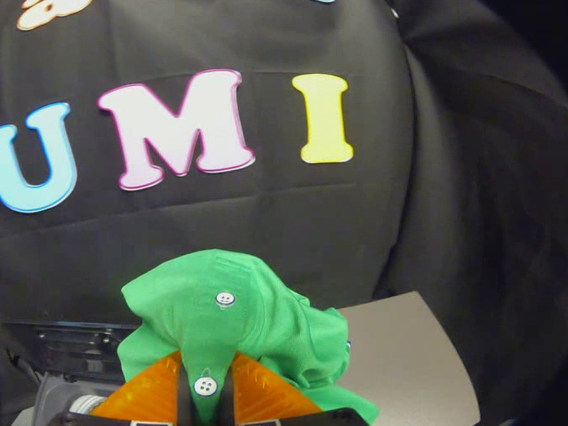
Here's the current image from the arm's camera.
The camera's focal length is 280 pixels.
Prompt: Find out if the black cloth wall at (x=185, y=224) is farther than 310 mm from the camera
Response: Yep.

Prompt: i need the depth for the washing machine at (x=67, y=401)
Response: About 339 mm.

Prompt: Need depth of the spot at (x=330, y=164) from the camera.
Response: About 782 mm.

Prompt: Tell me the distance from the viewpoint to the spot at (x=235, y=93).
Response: About 620 mm.

